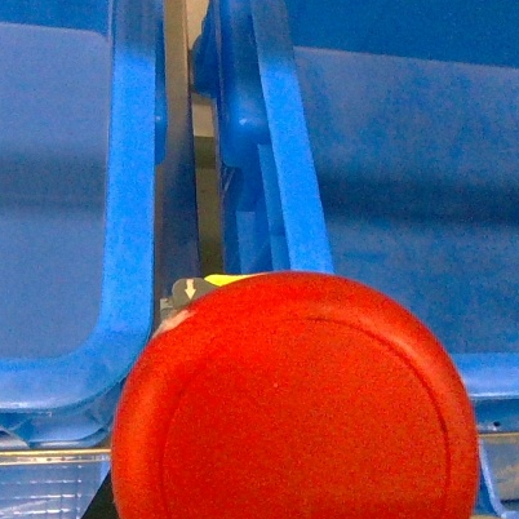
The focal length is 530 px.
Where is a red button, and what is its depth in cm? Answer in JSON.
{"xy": [295, 431], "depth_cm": 5.5}
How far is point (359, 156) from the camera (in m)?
0.395
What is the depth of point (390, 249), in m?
0.371
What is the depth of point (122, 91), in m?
0.180
